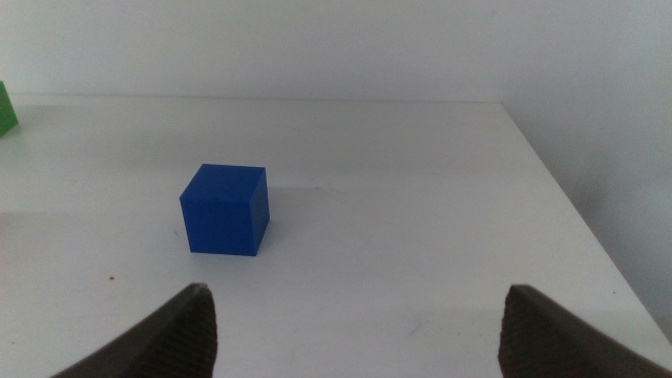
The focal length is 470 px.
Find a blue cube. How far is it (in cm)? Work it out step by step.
Position in the image: (223, 211)
Endpoints: (222, 253), (227, 165)
Size in the image = sqrt((227 - 222)**2 + (253 - 165)**2) = 88 px
Actual size ~ 6.8 cm
Depth = focal length * actual size / size in the image = 470 * 6.8 / 88 = 36.3 cm
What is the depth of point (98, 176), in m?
0.458
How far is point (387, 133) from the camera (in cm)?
55.3
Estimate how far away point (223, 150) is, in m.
0.510
